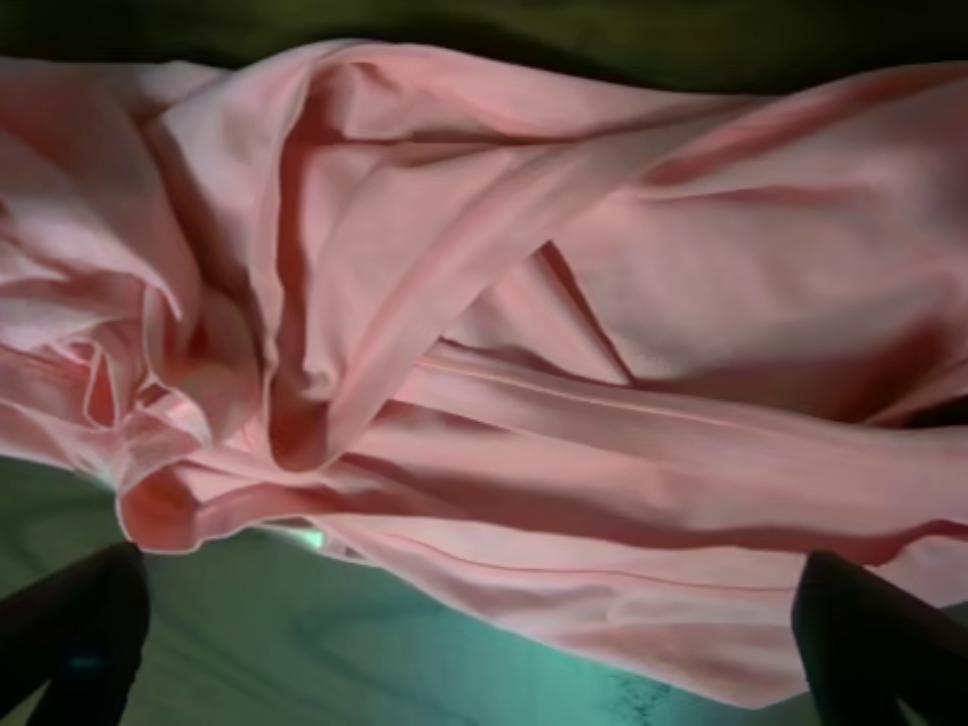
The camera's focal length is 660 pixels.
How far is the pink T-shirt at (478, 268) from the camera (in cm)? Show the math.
True size ~ 18.3 cm
Edges: (472, 615), (482, 58)
Apparent size = sqrt((482 - 472)**2 + (615 - 58)**2) = 557 px
Depth = focal length * true size / apparent size = 660 * 18.3 / 557 = 21.7 cm
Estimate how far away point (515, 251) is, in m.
0.198
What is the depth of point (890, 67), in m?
0.170
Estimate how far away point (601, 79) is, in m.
0.197
